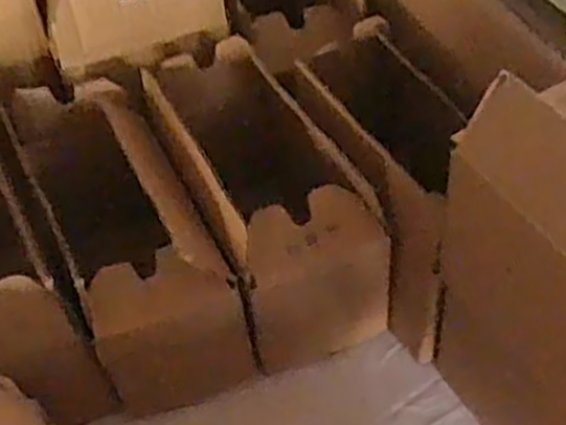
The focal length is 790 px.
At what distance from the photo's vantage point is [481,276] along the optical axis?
436 millimetres

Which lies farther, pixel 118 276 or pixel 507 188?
pixel 118 276

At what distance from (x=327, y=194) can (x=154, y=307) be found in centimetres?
13.1

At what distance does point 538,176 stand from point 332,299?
0.205 m

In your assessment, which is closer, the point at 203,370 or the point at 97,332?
the point at 97,332

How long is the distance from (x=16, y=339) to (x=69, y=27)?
0.219m

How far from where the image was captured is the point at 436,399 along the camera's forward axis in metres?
0.558

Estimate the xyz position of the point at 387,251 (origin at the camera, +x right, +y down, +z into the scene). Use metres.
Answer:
(0.068, 0.025, 0.516)

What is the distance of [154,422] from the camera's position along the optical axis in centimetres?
54.1

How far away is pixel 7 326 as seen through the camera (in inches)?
17.70

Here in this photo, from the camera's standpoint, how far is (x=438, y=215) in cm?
44.8

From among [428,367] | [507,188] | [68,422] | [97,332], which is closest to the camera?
[507,188]

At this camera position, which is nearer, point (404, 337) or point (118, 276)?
point (118, 276)

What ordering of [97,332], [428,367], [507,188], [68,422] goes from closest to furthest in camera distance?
[507,188], [97,332], [68,422], [428,367]

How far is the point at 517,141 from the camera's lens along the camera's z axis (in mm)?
352

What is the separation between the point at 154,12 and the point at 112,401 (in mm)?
268

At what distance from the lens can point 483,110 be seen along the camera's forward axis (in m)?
0.363

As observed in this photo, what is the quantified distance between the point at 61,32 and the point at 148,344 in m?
0.224

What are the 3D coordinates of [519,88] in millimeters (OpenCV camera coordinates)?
(103, -54, 347)

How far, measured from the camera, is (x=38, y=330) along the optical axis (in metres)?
0.458

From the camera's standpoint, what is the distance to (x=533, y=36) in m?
0.489

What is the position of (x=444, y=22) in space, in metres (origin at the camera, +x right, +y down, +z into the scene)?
(0.113, -0.133, 0.560)
